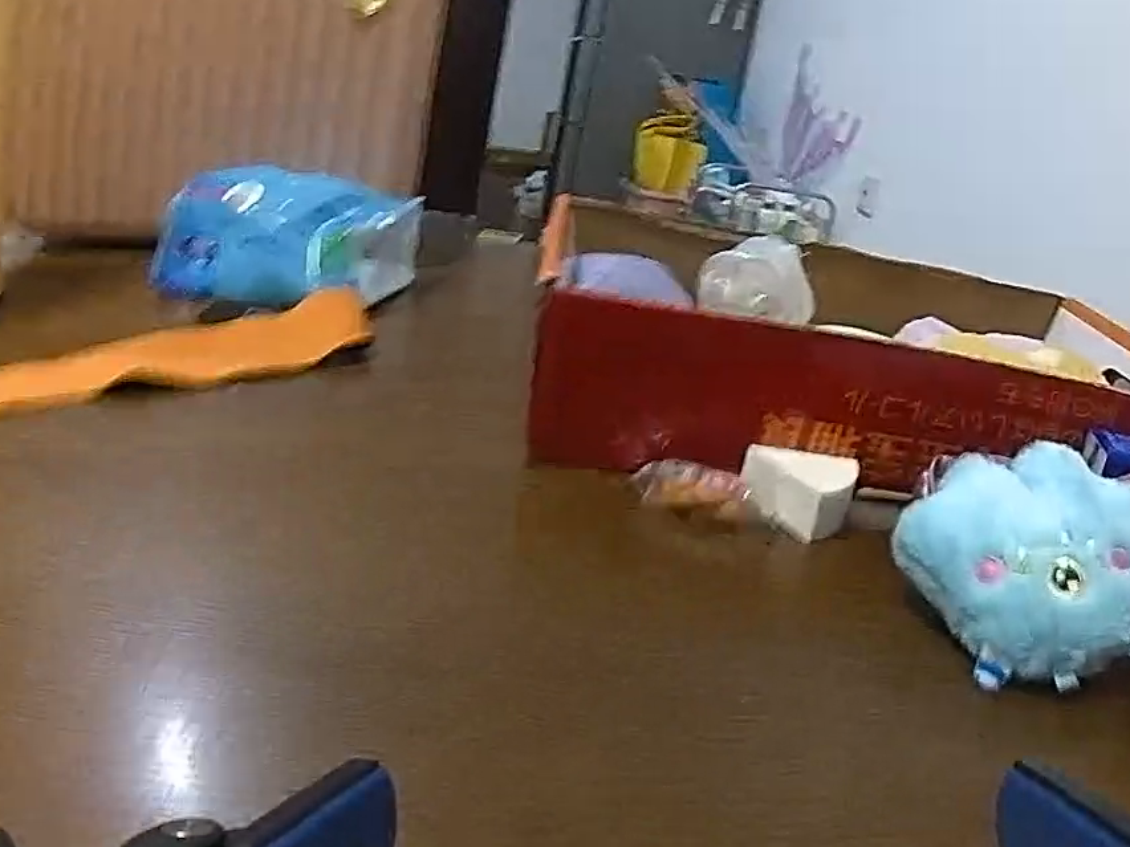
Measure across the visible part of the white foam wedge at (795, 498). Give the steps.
Physical size ≈ 3.3 cm
Opposite edges: (789, 536), (803, 451)
Apparent size = sqrt((803 - 789)^2 + (536 - 451)^2) = 86 px
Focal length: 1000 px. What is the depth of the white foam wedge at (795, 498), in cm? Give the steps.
Distance = focal length * physical size / apparent size = 1000 * 3.3 / 86 = 38.4 cm
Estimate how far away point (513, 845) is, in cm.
20.2
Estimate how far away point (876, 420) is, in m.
0.385
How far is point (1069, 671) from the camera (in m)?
0.293
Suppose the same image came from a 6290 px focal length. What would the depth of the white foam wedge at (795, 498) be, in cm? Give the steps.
Distance = focal length * physical size / apparent size = 6290 * 3.3 / 86 = 241.4 cm
